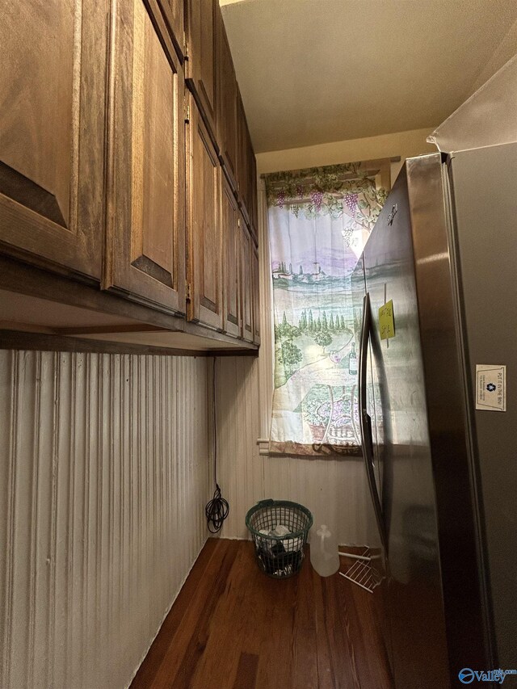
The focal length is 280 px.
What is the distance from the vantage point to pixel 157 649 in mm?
1150

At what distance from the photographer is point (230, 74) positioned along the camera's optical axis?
1332 millimetres

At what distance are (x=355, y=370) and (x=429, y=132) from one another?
5.40 feet

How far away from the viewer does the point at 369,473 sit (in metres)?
1.04

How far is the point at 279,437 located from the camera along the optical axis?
71.7 inches

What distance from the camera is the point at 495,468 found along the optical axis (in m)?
0.60

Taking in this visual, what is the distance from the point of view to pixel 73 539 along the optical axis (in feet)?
2.65

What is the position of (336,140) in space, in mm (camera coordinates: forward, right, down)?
(1910, 525, -1372)

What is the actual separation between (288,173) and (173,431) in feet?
5.69

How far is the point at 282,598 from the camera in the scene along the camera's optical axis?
4.57ft

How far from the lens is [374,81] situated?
59.5 inches

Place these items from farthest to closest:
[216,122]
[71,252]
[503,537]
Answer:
[216,122], [503,537], [71,252]

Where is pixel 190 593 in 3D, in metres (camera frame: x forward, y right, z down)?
(1.42, -0.34, 1.25)

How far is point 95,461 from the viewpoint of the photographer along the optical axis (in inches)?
35.7

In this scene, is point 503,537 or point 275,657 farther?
point 275,657

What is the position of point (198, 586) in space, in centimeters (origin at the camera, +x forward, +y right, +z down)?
(146, -31, 125)

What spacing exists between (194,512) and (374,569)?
970mm

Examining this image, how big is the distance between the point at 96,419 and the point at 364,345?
0.97 meters

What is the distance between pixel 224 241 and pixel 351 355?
109 cm

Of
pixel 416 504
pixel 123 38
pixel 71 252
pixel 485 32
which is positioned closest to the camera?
pixel 71 252

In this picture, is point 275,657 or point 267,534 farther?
point 267,534

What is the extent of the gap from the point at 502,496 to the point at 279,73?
6.40 ft
